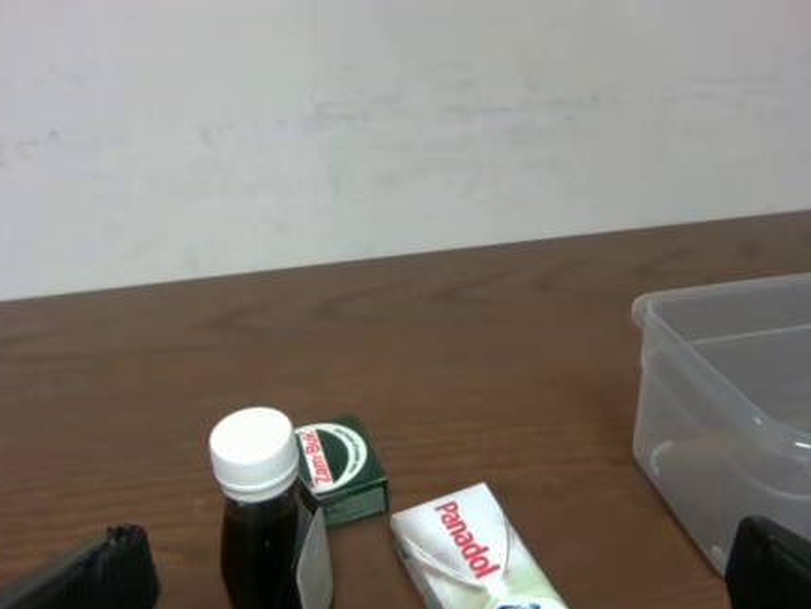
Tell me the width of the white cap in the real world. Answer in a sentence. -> The white cap is approximately 1.1 inches in width.
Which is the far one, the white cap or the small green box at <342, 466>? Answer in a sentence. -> Of the white cap and the small green box at <342, 466>, the one sitting further away is the small green box.
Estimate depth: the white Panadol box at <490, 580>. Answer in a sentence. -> Looking through the camera, the white Panadol box at <490, 580> is about 9.9 inches away.
